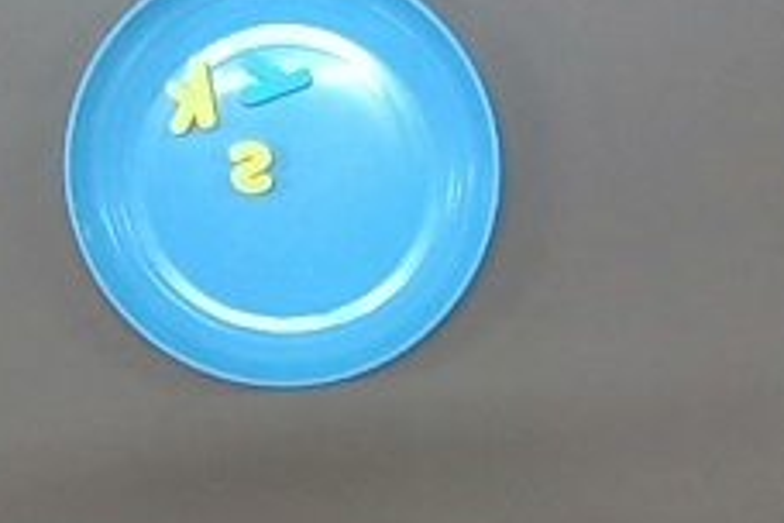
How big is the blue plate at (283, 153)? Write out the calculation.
Real size ≈ 19.8 cm
Edge pixels: (129, 14), (436, 321)
Apparent size = √((436 - 129)² + (321 - 14)²) = 434 px
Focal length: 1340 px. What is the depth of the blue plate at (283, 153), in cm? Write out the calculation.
Depth = focal length × real size / apparent size = 1340 × 19.8 / 434 = 61.1 cm
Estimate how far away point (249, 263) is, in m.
0.632
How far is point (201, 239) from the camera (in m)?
0.628
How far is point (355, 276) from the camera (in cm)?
63.6
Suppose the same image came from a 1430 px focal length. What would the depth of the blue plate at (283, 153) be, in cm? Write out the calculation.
Depth = focal length × real size / apparent size = 1430 × 19.8 / 434 = 65.2 cm
